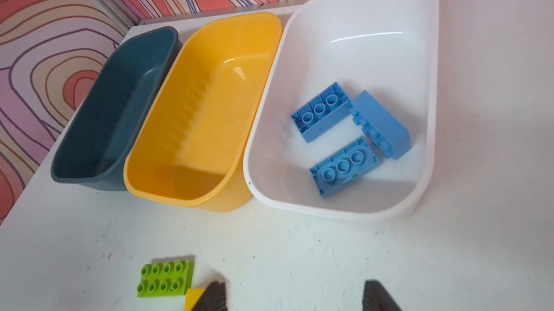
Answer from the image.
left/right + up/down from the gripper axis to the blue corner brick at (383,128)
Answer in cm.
8.9 centimeters right, then 3.4 centimeters down

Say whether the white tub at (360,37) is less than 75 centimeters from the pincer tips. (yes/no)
yes

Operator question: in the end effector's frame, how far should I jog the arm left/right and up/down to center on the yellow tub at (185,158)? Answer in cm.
13.8 centimeters left, then 12.7 centimeters down

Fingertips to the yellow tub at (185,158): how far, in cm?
about 33.9 centimeters

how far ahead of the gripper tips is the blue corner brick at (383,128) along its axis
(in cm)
about 17.8 centimeters

